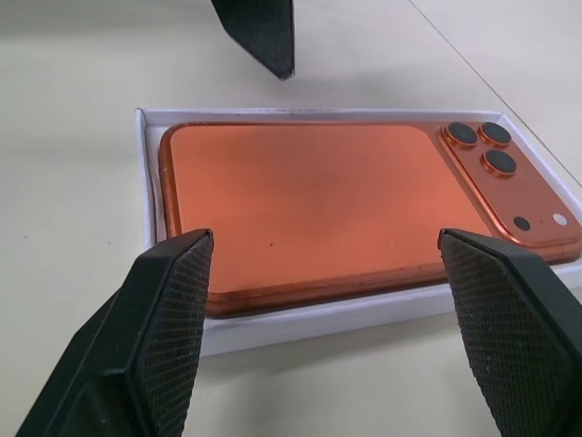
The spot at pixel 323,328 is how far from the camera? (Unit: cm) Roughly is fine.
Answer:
Around 14 centimetres.
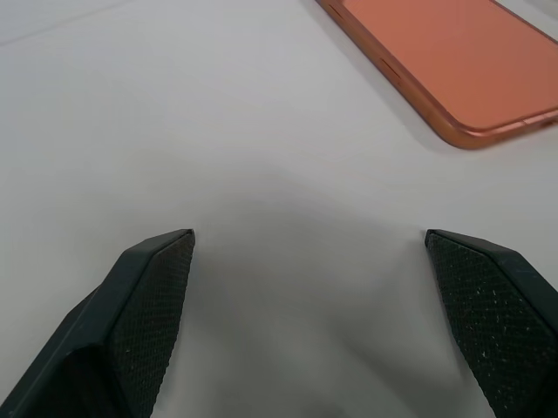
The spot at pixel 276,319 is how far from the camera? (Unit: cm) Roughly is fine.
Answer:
Around 9 centimetres.
